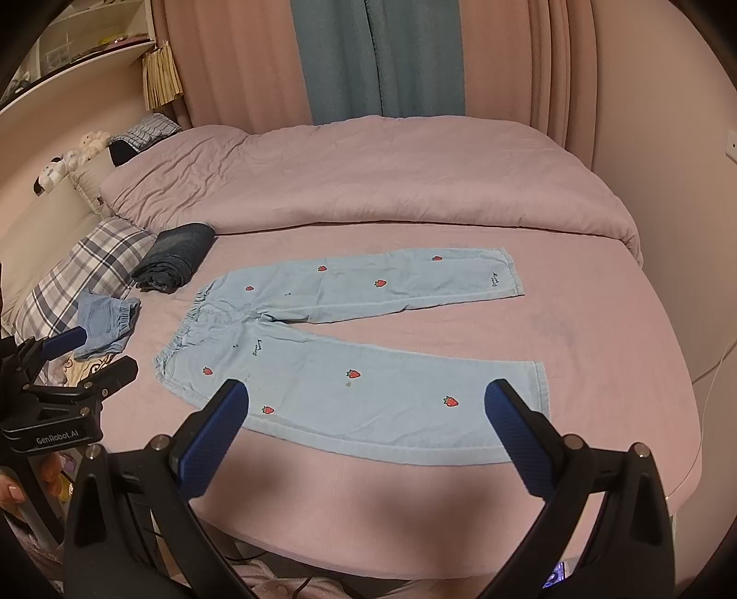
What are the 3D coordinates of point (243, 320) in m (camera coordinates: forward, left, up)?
(0.487, 0.230, -0.038)

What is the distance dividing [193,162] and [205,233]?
1.746 ft

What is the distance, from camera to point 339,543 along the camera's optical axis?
23.6 cm

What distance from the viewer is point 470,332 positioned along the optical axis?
41.6 centimetres

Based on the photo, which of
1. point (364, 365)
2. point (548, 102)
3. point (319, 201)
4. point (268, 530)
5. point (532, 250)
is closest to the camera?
point (268, 530)

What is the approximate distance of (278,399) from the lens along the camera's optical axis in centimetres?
38.0

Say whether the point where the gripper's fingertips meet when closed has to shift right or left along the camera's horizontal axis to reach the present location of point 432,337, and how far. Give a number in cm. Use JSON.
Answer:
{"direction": "right", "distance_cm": 9.7}

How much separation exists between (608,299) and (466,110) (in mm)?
1064

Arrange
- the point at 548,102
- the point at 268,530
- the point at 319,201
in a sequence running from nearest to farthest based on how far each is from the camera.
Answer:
the point at 268,530
the point at 319,201
the point at 548,102

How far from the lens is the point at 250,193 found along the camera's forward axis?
74.8 centimetres

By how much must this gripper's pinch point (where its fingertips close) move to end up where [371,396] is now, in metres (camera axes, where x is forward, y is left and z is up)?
(0.241, -0.003, -0.094)

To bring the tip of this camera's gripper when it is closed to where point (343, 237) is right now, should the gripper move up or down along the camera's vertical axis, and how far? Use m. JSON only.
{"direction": "up", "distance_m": 0.181}

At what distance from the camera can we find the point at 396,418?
1.121 feet

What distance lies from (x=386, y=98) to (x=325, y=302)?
1062 mm

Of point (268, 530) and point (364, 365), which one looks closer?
point (268, 530)

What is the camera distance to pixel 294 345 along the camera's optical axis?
445mm

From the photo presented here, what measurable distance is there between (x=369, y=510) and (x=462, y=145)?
96.7 cm

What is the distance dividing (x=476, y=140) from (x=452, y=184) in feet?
1.330

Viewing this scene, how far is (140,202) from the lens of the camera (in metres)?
0.746

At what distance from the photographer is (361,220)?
0.661 m

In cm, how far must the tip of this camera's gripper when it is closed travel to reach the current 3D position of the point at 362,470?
24.1

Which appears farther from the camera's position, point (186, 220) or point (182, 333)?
point (186, 220)

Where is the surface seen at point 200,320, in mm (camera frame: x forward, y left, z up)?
(504, 340, -41)

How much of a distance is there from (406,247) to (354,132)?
688mm

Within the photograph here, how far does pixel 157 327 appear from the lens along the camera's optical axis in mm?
527

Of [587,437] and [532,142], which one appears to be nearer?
[587,437]

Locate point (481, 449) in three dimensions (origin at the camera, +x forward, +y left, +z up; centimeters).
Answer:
(29.0, -13.7, -18.2)
